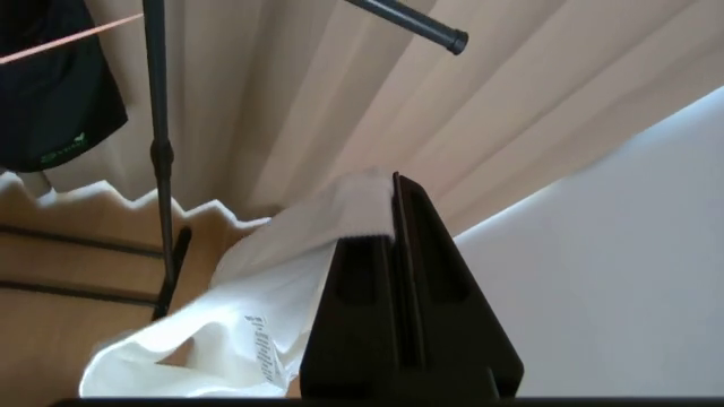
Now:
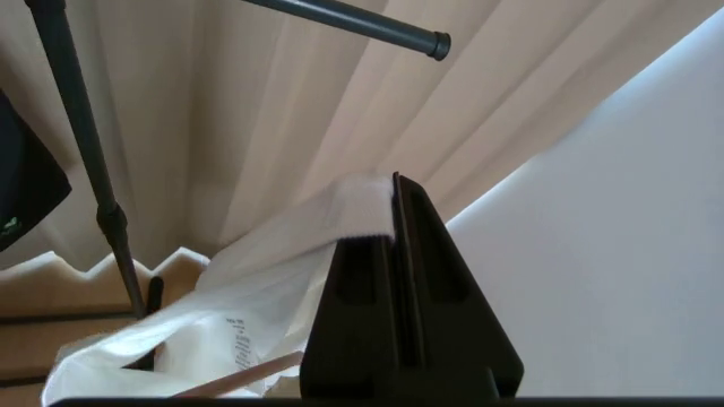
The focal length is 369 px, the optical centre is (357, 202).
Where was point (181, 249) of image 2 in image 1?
[215, 201]
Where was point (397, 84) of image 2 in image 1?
[435, 84]
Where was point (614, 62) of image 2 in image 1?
[654, 99]
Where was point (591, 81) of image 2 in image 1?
[627, 114]
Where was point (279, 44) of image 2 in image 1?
[333, 29]
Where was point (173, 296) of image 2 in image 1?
[199, 246]
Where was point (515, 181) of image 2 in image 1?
[538, 202]
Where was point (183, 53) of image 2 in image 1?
[249, 25]
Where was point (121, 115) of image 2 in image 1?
[186, 71]
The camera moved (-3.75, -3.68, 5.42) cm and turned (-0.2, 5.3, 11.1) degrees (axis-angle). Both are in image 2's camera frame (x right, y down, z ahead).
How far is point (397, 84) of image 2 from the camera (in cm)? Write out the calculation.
Match in image 1: (435, 84)
Lens distortion: small
With the camera's turn undone = (435, 84) rotated by (0.2, -5.3, -11.1) degrees = (376, 75)
Parallax in x = 376 - 397 = -21 px
Pixels from centre = 376 - 357 = 19 px
Depth = (focal length × move right - pixels from centre × move ahead) / parallax = (369 × (-3.75) - 19 × 5.42) / (-21) = (-1383.75 - 102.98) / (-21) = -1486.73 / (-21) = 70.8 cm
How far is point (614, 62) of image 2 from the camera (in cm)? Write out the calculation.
Match in image 1: (654, 99)
Lens distortion: small
With the camera's turn undone = (654, 99) rotated by (0.2, -5.3, -11.1) degrees = (579, 55)
Parallax in x = 579 - 614 = -35 px
Pixels from centre = 579 - 357 = 222 px
Depth = (focal length × move right - pixels from centre × move ahead) / parallax = (369 × (-3.75) - 222 × 5.42) / (-35) = (-1383.75 - 1203.24) / (-35) = -2586.99 / (-35) = 73.9 cm
